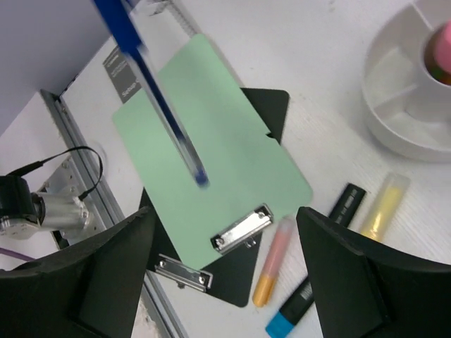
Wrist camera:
(1) Starting from the centre of the picture, which direction leads toward the pink cap at x=439, y=54, right or left?
Solution: right
(2) Which side should I shove the pink cap at x=439, y=54 from, left or right, so it slides out of the frame across the more distant side edge?
Solution: right
